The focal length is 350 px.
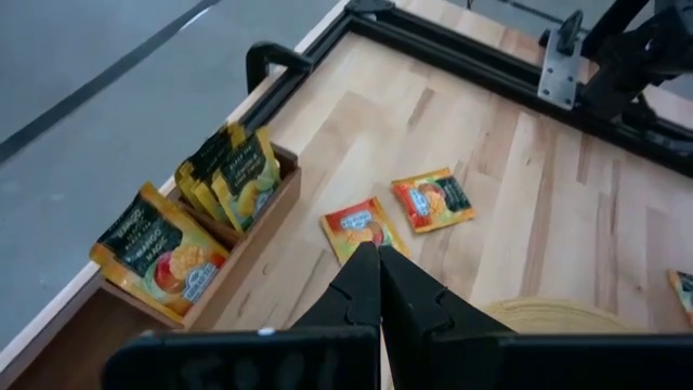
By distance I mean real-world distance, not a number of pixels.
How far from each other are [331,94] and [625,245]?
1.252 feet

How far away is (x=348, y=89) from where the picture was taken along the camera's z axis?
17.73 inches

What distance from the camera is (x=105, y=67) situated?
150.5cm

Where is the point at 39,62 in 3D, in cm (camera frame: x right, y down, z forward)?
(-131.1, -57.5, 146.8)

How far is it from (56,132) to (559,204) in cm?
164.0

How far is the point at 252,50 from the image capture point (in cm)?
42.2

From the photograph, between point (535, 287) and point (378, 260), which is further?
point (535, 287)

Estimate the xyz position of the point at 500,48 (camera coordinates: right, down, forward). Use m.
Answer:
(0.237, -0.235, 0.546)

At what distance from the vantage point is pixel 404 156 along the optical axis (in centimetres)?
40.7

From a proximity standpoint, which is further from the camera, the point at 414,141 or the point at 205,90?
the point at 205,90

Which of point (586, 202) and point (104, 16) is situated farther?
point (104, 16)

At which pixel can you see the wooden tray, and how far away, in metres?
(234, 255), 0.267 metres

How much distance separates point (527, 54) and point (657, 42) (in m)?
0.20

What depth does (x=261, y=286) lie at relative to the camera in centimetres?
30.6

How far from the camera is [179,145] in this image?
1.36m

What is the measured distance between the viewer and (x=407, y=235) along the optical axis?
0.35 meters

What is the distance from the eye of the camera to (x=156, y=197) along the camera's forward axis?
10.41 inches

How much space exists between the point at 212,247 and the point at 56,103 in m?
1.57
